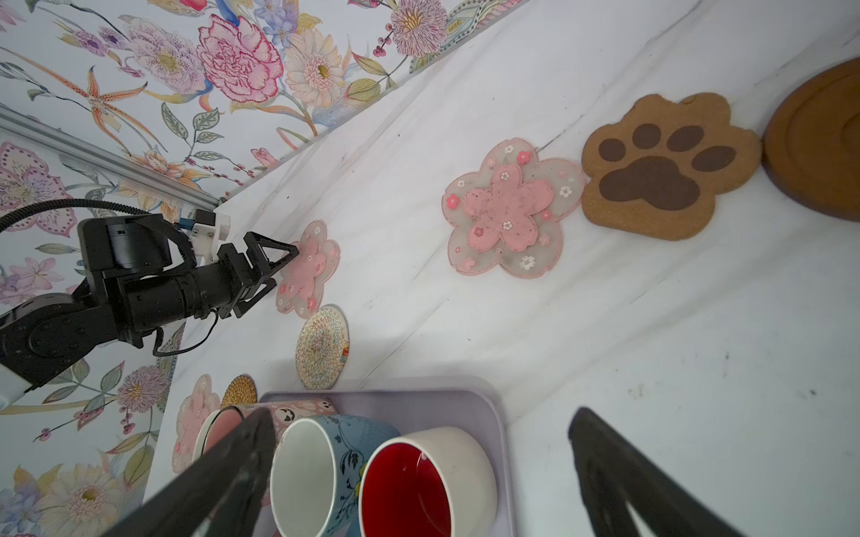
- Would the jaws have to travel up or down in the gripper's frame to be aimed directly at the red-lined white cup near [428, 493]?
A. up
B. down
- B
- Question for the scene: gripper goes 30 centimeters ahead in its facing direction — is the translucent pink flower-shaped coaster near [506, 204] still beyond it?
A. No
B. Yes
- A
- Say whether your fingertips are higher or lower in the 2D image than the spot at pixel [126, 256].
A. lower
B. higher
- A
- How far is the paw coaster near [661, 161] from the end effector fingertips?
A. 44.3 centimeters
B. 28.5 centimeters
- B
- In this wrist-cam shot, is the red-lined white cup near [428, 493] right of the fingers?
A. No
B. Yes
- B
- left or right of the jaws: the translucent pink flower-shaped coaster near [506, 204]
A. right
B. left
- A
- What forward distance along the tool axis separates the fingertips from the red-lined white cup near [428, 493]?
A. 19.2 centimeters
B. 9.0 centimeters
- B
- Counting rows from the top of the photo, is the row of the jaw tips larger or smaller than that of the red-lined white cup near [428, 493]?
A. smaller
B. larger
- A
